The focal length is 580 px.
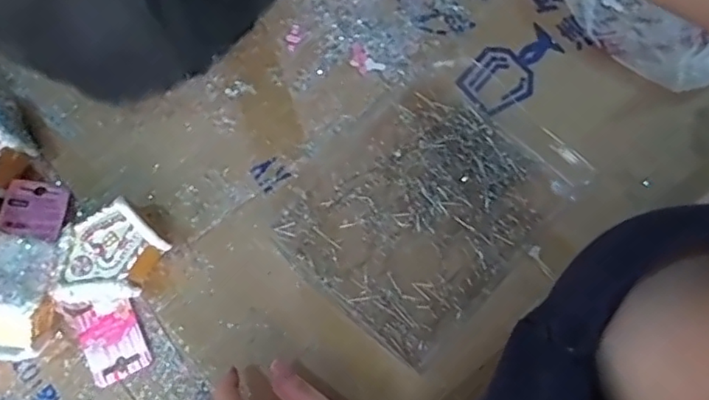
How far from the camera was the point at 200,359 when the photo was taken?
1.491 feet

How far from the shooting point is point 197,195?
1.597ft

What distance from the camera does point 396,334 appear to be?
45.4 cm

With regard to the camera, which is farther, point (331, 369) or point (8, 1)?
point (331, 369)

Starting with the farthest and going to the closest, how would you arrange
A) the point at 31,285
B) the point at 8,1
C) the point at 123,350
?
1. the point at 123,350
2. the point at 31,285
3. the point at 8,1

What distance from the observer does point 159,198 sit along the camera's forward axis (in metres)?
0.487

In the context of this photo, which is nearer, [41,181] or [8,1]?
[8,1]

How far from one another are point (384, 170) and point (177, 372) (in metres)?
0.231

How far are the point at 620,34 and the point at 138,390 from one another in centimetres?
50.9

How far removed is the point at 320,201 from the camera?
0.483 metres

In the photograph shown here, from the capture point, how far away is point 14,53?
40.6cm

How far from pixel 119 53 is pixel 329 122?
0.576ft

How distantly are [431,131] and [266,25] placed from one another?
17.9cm

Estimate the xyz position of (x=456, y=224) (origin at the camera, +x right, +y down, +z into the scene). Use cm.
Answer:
(8.3, 2.0, 47.5)

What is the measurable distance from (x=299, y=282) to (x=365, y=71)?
0.639ft

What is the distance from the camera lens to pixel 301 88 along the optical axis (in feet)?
1.684

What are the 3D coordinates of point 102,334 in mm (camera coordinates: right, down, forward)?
(-199, 106, 460)

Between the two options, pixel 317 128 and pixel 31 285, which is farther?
pixel 317 128

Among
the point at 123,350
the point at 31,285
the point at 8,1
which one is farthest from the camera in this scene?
the point at 123,350

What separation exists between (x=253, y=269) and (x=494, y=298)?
0.194 m

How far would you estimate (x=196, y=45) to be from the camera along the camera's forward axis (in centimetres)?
42.3

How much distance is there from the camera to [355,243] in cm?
47.2

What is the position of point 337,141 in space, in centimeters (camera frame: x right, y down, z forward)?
(-1.4, -5.0, 49.9)
